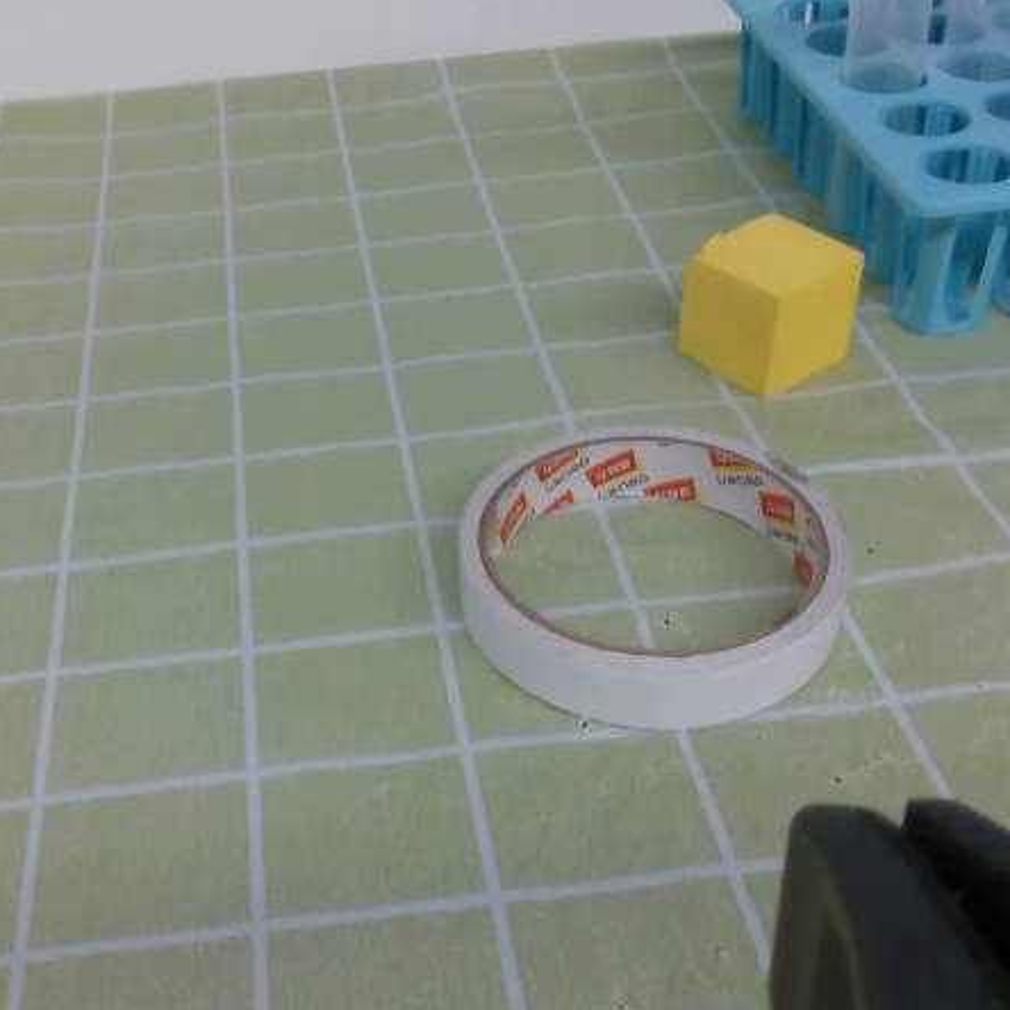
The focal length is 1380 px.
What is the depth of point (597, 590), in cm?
36.5
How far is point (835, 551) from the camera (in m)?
0.342
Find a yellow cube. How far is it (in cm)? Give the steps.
Location: (772, 287)
Edge pixels: (687, 268), (847, 340)
Size in the image = sqrt((847 - 687)**2 + (340 - 268)**2) = 175 px
Actual size ~ 5.5 cm
Distance from the camera = focal length * actual size / size in the image = 1380 * 5.5 / 175 = 43.4 cm
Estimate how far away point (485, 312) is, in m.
0.481
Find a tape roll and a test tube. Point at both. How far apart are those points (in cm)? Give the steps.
Tape roll: pixel (640, 688), depth ~ 32.0 cm
Test tube: pixel (888, 28), depth ~ 45.7 cm
Difference across the image ~ 23.0 cm
Depth difference = 45.7 - 32.0 = 13.7 cm
Distance = sqrt(difference across the image**2 + depth difference**2) = sqrt(23.0**2 + 13.7**2) = 26.8 cm
